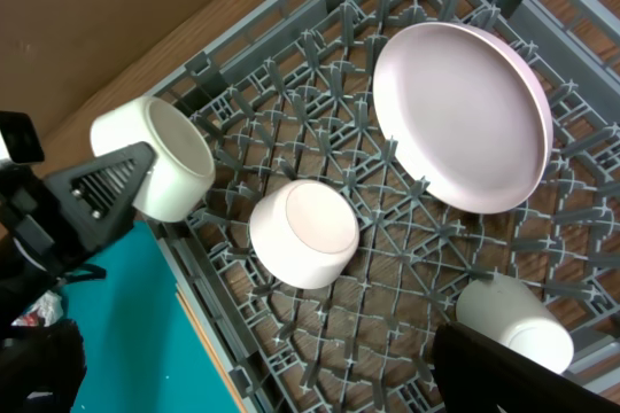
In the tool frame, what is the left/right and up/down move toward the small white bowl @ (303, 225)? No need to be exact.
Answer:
4 centimetres to the right, then 10 centimetres down
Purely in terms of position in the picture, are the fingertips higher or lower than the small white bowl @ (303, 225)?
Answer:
lower
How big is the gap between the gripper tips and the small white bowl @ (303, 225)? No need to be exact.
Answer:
28 centimetres
